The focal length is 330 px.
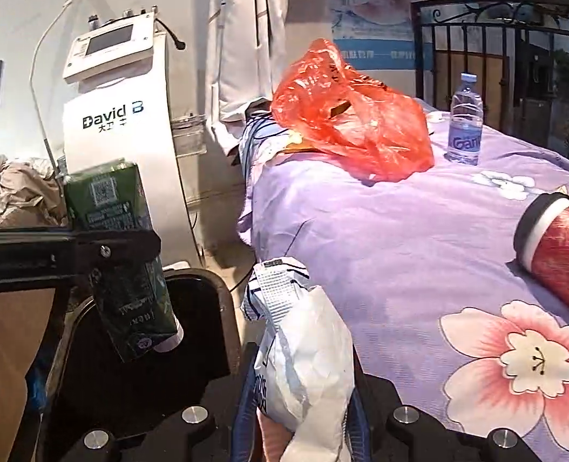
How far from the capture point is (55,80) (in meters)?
1.060

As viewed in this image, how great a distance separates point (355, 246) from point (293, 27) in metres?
1.315

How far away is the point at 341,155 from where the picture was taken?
0.537m

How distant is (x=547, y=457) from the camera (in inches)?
4.35

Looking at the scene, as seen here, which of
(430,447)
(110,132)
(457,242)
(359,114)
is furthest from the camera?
(110,132)

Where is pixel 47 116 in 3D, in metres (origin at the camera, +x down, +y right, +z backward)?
(-0.462, -0.889, -0.969)

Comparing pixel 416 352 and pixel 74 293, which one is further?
pixel 74 293

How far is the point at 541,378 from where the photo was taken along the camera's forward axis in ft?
0.516

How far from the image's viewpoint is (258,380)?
8.9 centimetres

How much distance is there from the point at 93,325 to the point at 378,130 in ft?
1.500

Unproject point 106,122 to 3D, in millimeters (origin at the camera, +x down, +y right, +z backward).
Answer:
(-343, -537, -872)

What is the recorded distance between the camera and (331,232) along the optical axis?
36.9cm

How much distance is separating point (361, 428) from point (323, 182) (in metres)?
0.428

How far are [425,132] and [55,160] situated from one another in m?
1.153

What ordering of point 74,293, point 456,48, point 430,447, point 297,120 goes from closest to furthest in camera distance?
1. point 430,447
2. point 297,120
3. point 456,48
4. point 74,293

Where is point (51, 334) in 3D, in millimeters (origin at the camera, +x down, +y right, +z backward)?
(397, -993, -1098)

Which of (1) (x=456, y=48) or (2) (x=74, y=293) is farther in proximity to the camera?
(2) (x=74, y=293)

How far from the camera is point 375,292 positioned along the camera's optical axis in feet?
0.883

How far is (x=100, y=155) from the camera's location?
87.9 cm

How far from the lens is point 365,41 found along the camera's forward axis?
53.72 inches

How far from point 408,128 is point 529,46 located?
1.355 metres

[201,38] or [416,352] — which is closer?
[416,352]

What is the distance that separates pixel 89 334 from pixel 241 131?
0.852m
